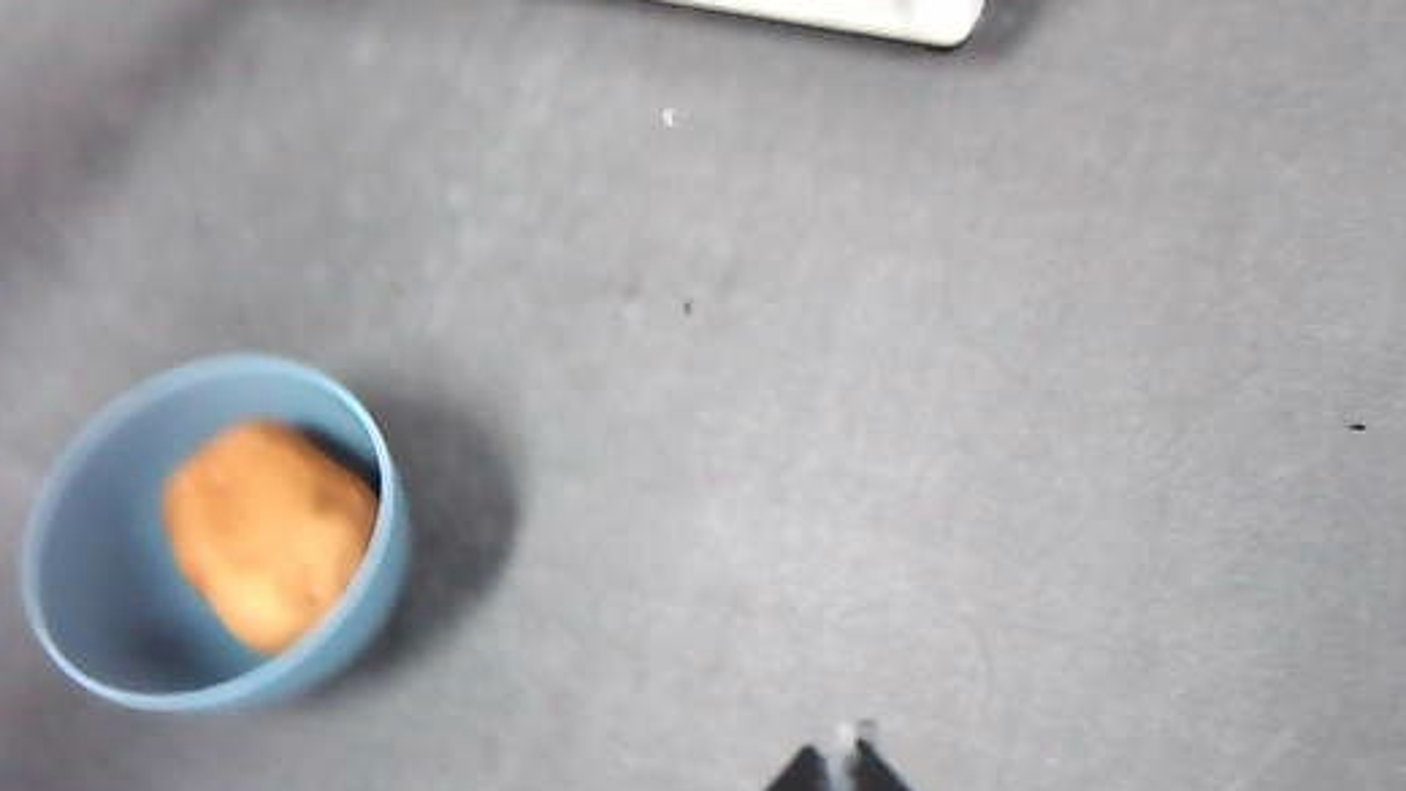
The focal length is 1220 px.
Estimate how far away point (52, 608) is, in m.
0.390
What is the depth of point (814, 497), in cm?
43.5
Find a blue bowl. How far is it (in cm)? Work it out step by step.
Pixel: (115, 616)
Opposite edges: (28, 533), (407, 533)
Span in pixels = 407 − 28 = 379 px
Actual span ≈ 12.2 cm
Depth = focal length × actual span / span in pixels = 1220 × 12.2 / 379 = 39.3 cm
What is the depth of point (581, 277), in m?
0.482
